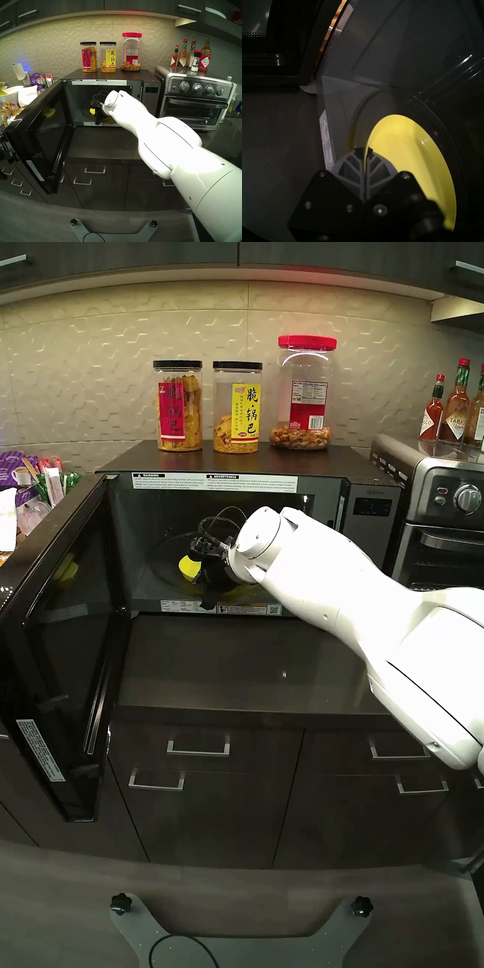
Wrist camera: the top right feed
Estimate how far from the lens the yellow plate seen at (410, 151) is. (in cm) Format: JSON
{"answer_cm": 19}
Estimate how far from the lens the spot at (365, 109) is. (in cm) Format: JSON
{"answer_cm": 18}
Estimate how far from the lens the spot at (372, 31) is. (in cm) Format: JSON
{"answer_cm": 13}
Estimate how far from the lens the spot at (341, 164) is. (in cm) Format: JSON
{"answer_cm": 9}
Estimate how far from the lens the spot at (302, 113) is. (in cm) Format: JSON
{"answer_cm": 18}
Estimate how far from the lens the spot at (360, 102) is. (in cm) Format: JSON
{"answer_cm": 18}
